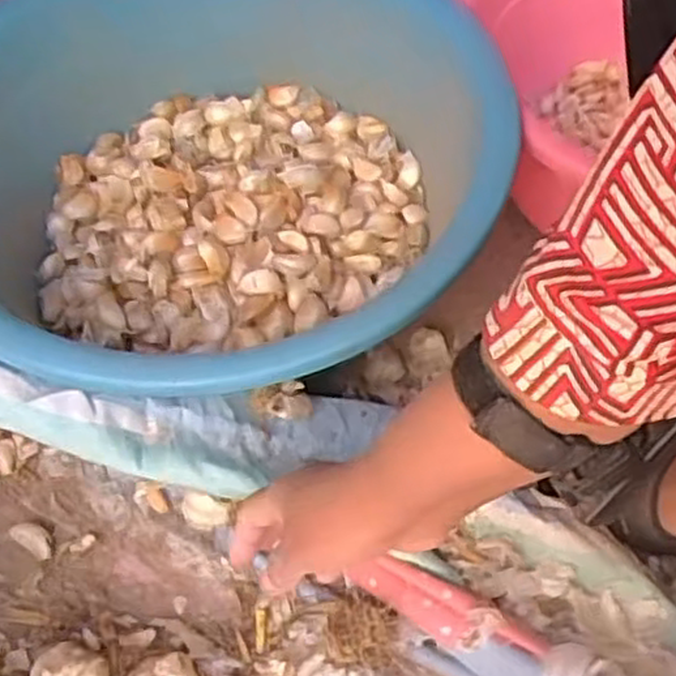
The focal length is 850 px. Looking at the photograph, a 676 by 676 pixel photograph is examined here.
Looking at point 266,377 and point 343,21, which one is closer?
point 266,377

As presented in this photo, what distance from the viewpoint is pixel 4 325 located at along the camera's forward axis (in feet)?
1.687

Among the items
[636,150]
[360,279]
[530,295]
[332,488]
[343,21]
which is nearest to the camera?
[636,150]

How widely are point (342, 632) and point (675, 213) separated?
13.93 inches

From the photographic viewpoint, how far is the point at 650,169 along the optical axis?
0.293 m

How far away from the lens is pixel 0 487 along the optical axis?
62.4 centimetres

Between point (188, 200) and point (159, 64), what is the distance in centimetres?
14.6

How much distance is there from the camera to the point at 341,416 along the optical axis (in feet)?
1.936

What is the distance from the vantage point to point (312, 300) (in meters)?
0.634

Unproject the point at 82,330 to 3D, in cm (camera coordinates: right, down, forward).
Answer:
(-19.1, -0.5, 63.9)

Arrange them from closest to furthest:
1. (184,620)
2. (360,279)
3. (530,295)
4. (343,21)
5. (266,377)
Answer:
1. (530,295)
2. (266,377)
3. (184,620)
4. (360,279)
5. (343,21)

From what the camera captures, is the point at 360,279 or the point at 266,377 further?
the point at 360,279

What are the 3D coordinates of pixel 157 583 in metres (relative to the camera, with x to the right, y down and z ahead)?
(-0.127, 0.174, 0.601)

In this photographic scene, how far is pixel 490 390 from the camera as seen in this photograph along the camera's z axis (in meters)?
0.349

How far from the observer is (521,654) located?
0.516 m

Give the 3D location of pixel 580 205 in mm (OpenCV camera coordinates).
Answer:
(91, -50, 314)

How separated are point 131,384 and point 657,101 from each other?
12.79 inches

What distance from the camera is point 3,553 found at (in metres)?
0.597

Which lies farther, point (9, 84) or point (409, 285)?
point (9, 84)

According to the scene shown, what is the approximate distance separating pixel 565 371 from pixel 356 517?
0.129 meters

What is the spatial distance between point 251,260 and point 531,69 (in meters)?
0.373

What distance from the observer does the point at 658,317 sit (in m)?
0.303

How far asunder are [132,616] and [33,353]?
0.200m
